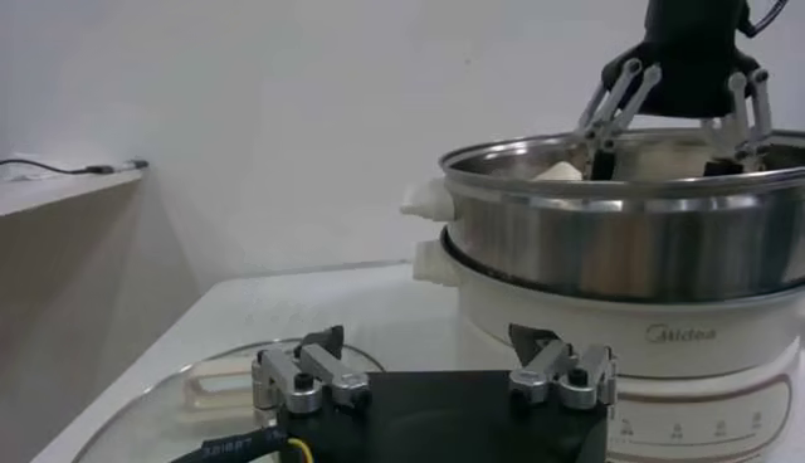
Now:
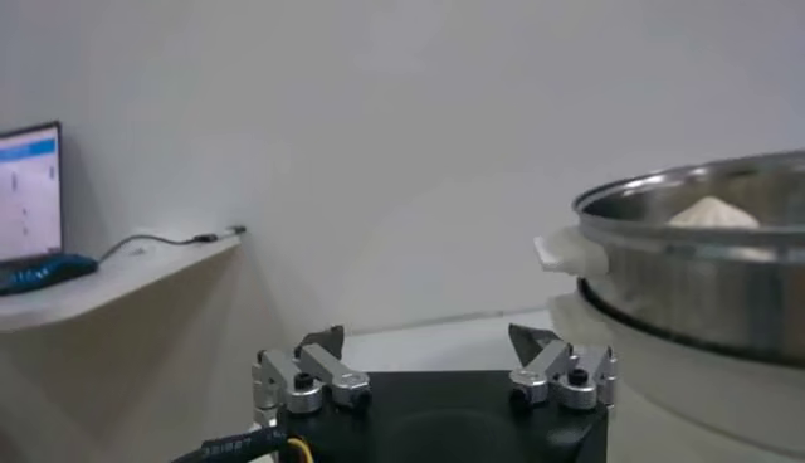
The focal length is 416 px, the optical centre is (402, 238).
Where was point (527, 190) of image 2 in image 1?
[430, 147]
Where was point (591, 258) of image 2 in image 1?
[441, 203]
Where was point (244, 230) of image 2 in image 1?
[146, 165]
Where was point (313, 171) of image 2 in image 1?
[221, 109]
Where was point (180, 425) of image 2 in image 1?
[76, 362]
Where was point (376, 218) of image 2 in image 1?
[284, 162]
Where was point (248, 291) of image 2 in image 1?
[150, 228]
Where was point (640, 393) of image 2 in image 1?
[471, 320]
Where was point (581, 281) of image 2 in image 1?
[445, 230]
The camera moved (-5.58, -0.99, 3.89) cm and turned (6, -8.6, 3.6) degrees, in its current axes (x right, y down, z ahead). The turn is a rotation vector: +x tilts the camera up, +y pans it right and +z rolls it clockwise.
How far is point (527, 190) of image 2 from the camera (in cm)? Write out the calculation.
In image 1: (430, 147)
Lens distortion: small
Without the rotation = (430, 147) rotated by (-6, 8.6, -3.6) degrees = (488, 187)
Parallax in x = 488 - 527 = -39 px
Pixels from centre = 488 - 402 = 86 px
Depth = (focal length * move right - pixels from centre * move ahead) / parallax = (416 * (-5.58) - 86 * 3.89) / (-39) = (-2321.28 - 334.54) / (-39) = -2655.82 / (-39) = 68.1 cm
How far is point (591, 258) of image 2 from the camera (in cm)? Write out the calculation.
In image 1: (441, 203)
Lens distortion: small
Without the rotation = (441, 203) rotated by (-6, 8.6, -3.6) degrees = (504, 242)
Parallax in x = 504 - 591 = -87 px
Pixels from centre = 504 - 402 = 102 px
Depth = (focal length * move right - pixels from centre * move ahead) / parallax = (416 * (-5.58) - 102 * 3.89) / (-87) = (-2321.28 - 396.78) / (-87) = -2718.06 / (-87) = 31.2 cm
